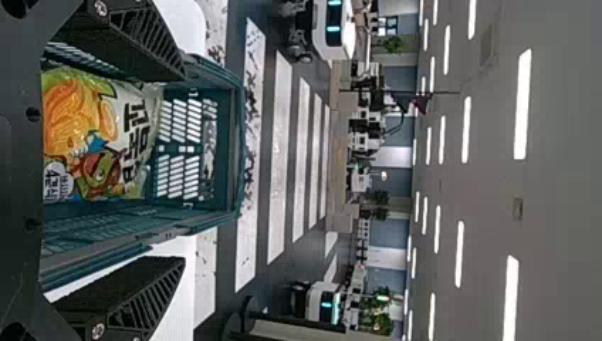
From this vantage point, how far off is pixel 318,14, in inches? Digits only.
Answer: 127.3
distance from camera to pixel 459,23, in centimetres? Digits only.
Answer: 677.8
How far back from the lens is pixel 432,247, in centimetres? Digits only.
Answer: 851.4
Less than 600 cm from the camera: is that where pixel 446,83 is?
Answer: no
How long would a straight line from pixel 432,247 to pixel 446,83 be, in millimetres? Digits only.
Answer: 4428
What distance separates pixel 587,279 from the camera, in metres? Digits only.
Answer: 2.356
